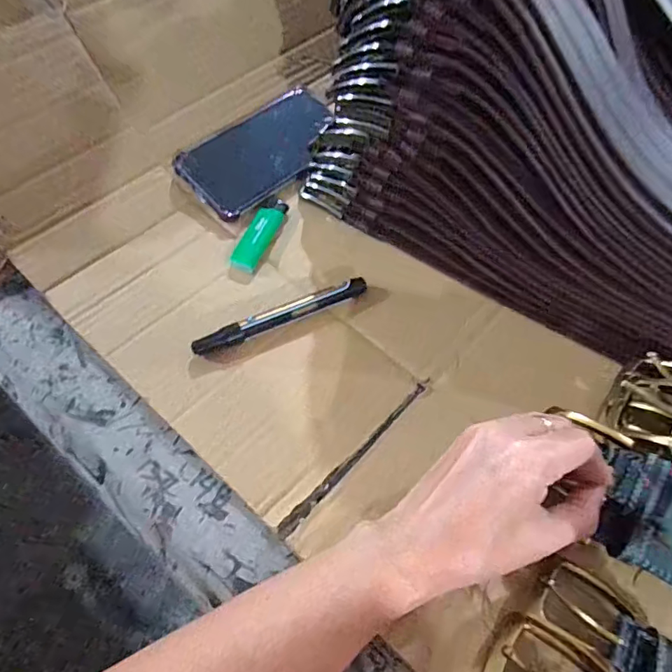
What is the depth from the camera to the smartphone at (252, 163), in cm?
47.5
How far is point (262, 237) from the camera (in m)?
0.423
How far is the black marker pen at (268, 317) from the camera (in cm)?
38.0
